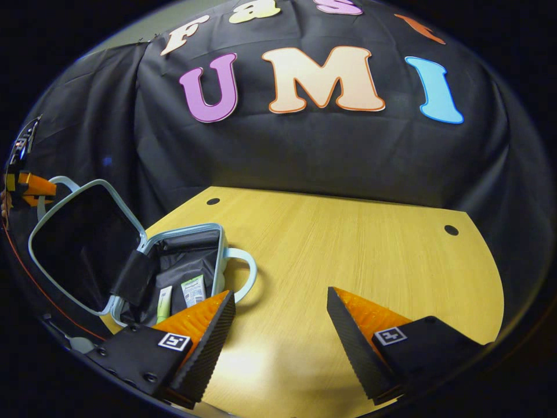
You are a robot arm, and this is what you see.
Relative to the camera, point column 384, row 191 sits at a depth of 58.7cm.
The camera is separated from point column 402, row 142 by 46.7cm.
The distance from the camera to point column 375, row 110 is 44.8cm.
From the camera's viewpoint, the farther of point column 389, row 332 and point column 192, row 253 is point column 192, row 253.
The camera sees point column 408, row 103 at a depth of 38.5cm.
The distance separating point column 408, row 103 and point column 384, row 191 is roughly 37.1cm.
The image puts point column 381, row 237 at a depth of 45.4cm.
